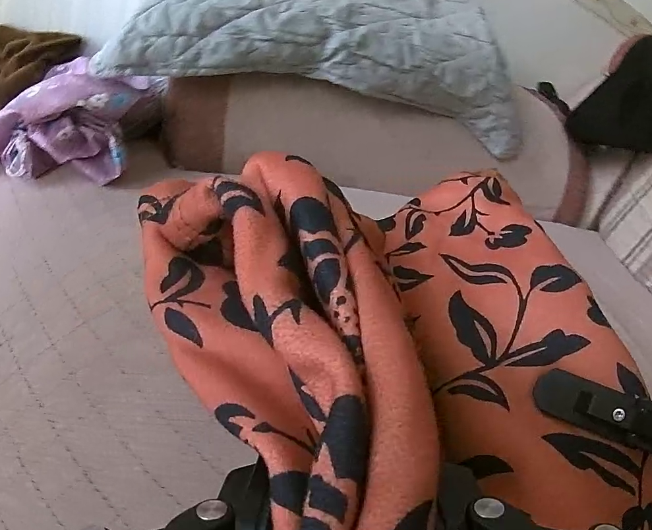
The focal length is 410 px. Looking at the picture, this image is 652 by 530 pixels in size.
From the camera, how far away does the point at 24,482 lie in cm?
17.0

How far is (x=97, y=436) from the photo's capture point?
212mm

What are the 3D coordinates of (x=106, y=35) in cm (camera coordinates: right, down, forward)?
(-43.5, -47.7, 62.3)

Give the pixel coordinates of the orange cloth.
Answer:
[412,350]

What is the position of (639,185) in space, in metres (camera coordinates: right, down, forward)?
(0.622, -0.189, 0.622)

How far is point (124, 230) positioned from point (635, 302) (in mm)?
756

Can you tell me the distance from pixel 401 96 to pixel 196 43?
0.280m

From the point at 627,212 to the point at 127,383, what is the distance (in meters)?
0.873

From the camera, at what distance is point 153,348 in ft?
0.915

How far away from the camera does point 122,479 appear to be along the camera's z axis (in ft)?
0.640

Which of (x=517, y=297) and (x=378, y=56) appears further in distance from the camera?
(x=378, y=56)

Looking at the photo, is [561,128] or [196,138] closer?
[196,138]

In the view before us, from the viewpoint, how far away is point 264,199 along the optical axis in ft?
0.384

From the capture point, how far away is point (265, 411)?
0.091 metres

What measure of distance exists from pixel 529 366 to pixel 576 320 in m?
0.032

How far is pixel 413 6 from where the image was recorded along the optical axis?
1.700 ft

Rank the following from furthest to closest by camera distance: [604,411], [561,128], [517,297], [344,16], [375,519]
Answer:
1. [561,128]
2. [344,16]
3. [517,297]
4. [604,411]
5. [375,519]

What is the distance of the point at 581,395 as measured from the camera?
125 mm
